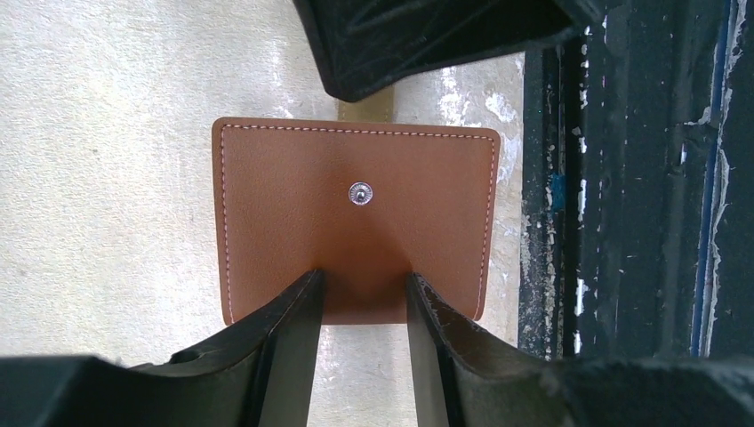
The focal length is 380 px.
Q: gripper aperture needed for the brown leather card holder? Answer in a sentence.
A: I'd say 104 millimetres.
